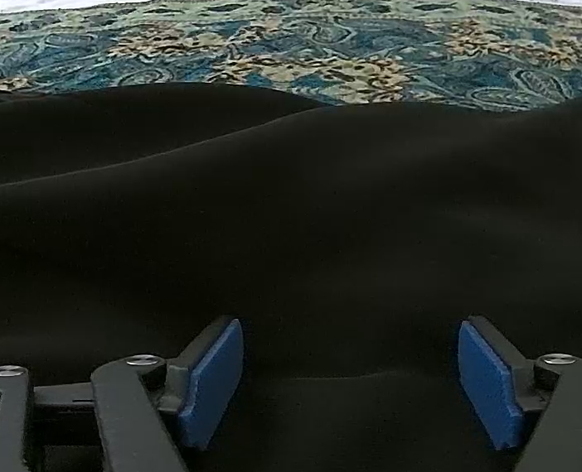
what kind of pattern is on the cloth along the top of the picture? floral and paisley
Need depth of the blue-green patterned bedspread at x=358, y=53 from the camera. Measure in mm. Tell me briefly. The blue-green patterned bedspread at x=358, y=53 sits about 368 millimeters away.
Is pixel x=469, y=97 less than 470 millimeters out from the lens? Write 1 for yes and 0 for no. 1
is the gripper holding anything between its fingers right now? no, the fingers are open with nothing gripped between them.
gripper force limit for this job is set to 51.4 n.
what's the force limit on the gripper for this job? the gripper force limit is 51.4 n.
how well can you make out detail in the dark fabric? not very well, it's so dark that only faint folds show up.
